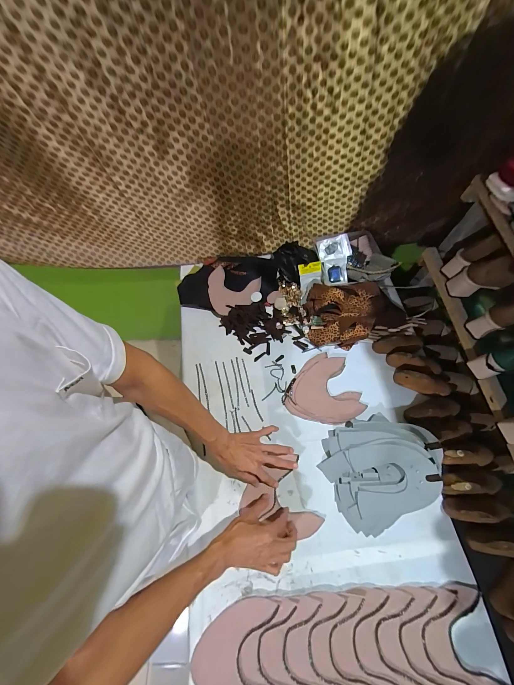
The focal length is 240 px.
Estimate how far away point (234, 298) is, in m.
0.753
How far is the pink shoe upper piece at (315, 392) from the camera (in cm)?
65.6
